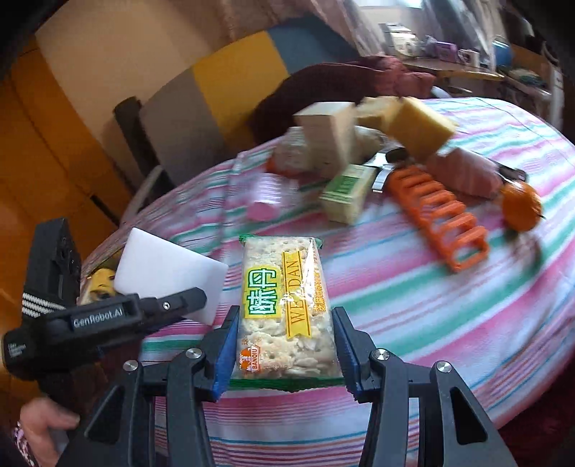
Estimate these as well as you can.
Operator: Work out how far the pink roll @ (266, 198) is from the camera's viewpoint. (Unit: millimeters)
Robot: approximately 247 millimeters
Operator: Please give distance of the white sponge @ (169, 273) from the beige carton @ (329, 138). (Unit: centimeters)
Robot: approximately 21.7 centimeters
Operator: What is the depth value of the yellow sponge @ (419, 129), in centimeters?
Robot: approximately 19.3 centimeters
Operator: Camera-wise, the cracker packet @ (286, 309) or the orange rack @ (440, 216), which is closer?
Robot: the cracker packet
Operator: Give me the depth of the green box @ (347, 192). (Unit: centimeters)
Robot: approximately 21.0 centimeters
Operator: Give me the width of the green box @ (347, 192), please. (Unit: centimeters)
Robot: approximately 4.2 centimeters
